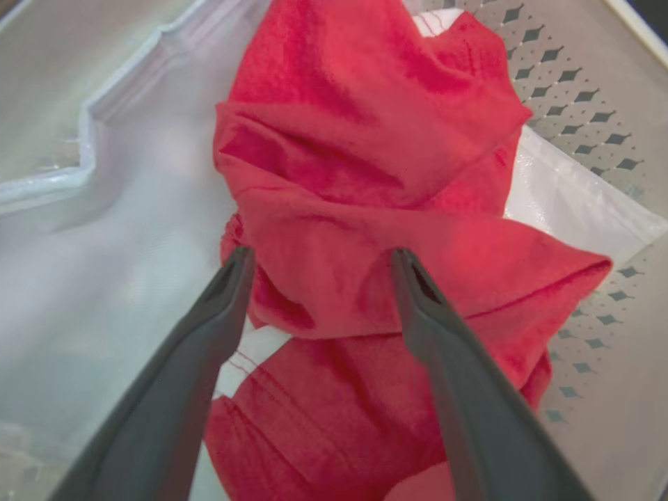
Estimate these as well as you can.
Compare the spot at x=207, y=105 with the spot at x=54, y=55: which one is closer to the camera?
The spot at x=54, y=55
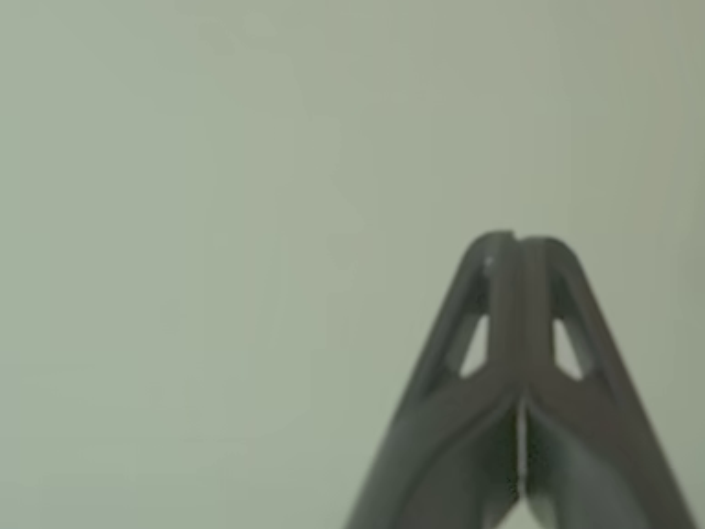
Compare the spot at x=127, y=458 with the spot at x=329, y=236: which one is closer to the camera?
The spot at x=329, y=236
